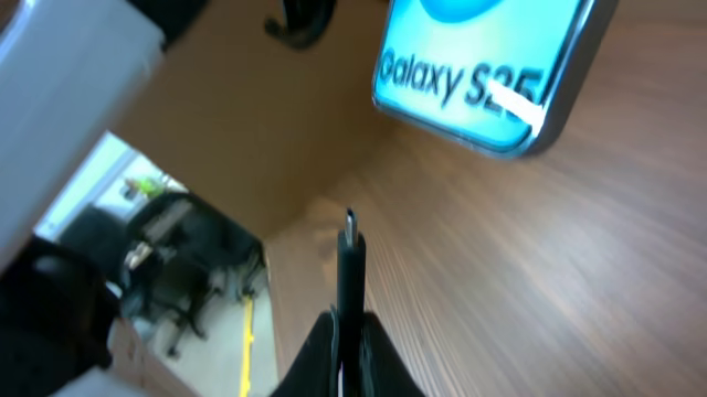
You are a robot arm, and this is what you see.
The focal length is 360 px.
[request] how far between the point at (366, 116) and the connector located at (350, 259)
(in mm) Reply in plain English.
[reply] About 712 mm apart.
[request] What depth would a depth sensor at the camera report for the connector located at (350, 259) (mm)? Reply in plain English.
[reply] The depth is 87 mm.
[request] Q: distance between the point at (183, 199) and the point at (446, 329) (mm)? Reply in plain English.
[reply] That's roughly 1957 mm.
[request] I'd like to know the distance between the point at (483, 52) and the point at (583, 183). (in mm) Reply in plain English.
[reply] approx 455 mm
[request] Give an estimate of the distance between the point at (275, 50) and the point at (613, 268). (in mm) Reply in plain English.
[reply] The distance is about 606 mm.
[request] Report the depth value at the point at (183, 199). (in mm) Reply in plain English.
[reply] Roughly 2073 mm from the viewpoint.
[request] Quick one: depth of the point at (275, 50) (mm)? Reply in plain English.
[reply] Around 653 mm.
